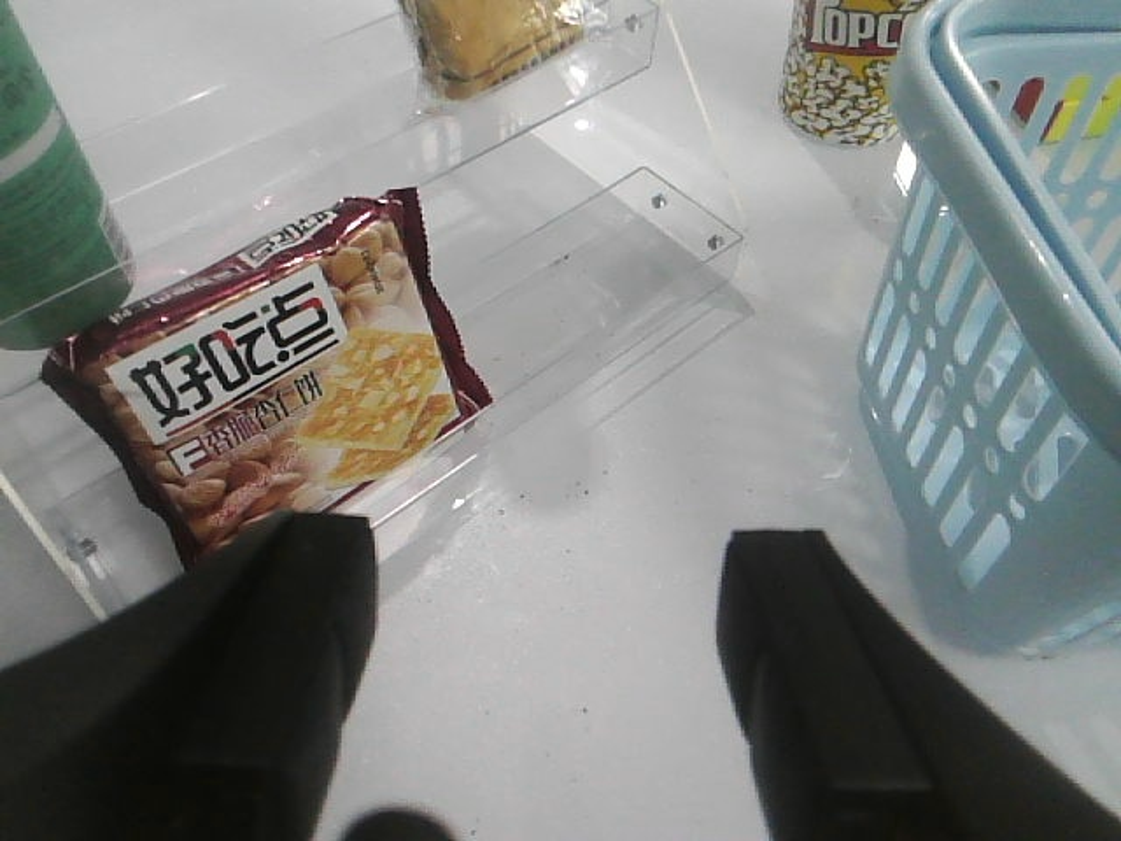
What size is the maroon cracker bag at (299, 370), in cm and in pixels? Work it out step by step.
Real size ≈ 13.5 cm
Endpoints: (121, 460), (440, 300)
Size in pixels = √((440 - 121)² + (460 - 300)²) = 357 px
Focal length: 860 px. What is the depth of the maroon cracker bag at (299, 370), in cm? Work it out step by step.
Depth = focal length · real size / size in pixels = 860 · 13.5 / 357 = 32.5 cm
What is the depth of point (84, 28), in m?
0.62
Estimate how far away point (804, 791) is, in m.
0.08
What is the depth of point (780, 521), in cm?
39.7
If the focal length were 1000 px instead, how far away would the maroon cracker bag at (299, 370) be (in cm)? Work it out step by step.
Depth = focal length · real size / size in pixels = 1000 · 13.5 / 357 = 37.8 cm
